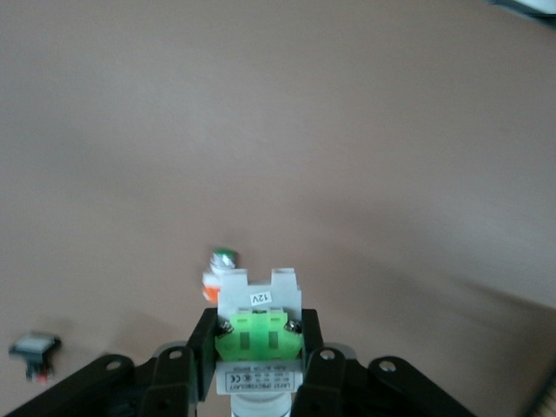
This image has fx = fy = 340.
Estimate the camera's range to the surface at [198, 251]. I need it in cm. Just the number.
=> 44.3
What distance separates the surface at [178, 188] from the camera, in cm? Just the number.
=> 43.4
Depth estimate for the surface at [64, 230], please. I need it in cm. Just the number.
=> 45.5
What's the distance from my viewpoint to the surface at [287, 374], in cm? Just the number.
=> 14.6
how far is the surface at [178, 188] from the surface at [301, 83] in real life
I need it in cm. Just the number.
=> 20.3
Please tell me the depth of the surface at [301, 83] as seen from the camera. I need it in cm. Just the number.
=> 40.4
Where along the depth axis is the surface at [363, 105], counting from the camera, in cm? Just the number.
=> 40.2
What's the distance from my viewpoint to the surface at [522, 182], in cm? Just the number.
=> 39.7
